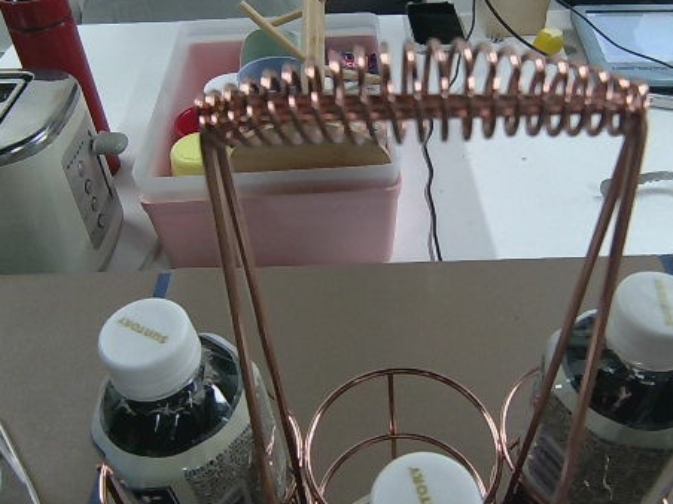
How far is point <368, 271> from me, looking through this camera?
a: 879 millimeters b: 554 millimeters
b
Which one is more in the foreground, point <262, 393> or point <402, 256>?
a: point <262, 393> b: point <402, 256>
a
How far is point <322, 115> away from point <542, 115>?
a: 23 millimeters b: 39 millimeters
b
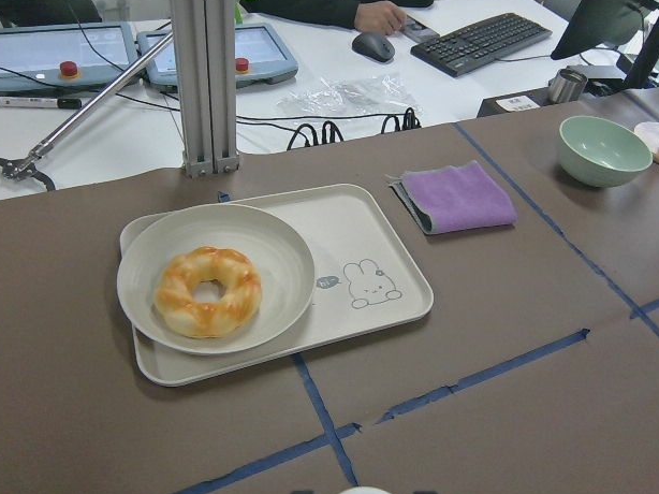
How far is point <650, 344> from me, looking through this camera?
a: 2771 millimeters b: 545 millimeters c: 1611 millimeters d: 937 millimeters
b
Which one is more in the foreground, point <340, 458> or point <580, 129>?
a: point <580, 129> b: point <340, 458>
b
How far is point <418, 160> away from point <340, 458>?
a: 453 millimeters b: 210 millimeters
a
